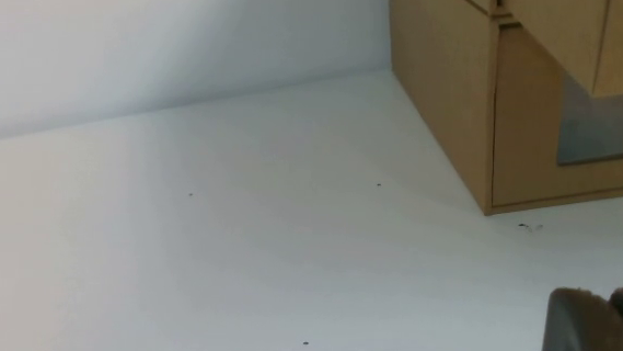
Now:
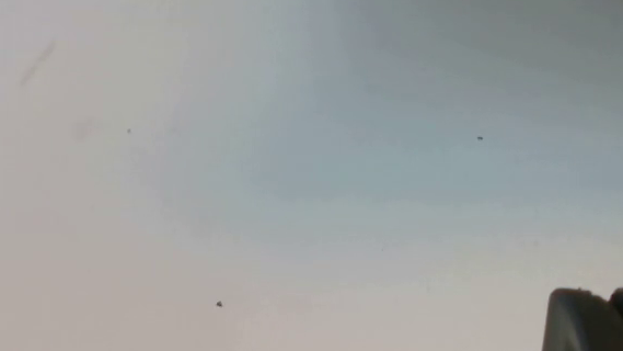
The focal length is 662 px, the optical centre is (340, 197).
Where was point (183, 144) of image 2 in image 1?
out of view
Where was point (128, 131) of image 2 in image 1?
out of view
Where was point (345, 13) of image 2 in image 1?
[155, 230]
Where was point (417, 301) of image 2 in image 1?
out of view
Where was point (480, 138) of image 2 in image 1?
[290, 347]
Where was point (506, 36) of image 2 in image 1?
[308, 236]
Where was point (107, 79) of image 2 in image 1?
out of view
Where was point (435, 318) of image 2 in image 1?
out of view
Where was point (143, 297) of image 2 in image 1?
out of view
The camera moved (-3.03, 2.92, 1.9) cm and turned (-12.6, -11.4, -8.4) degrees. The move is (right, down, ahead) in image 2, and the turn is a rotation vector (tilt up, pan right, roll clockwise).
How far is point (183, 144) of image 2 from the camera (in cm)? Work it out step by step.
Match in image 1: out of view, so can't triangulate
Depth ≈ 33.0 cm
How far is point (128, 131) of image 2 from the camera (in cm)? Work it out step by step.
Match in image 1: out of view, so can't triangulate
Depth ≈ 33.9 cm
